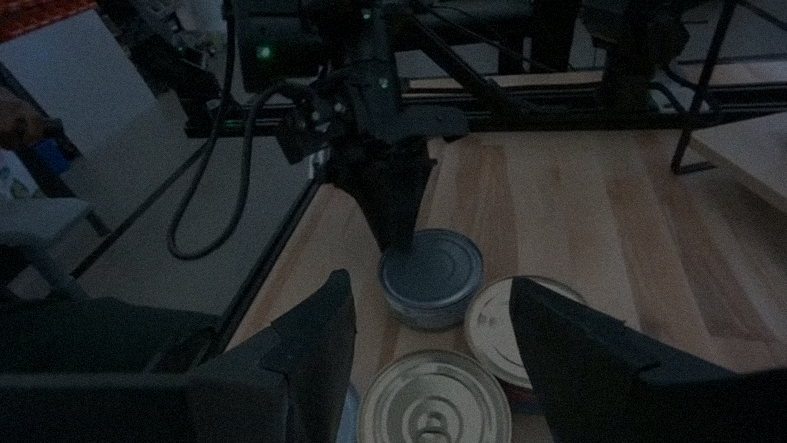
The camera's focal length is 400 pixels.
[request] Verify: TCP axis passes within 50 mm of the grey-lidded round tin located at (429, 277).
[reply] no
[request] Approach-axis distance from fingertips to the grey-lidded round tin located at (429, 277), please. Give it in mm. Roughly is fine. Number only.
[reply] 181
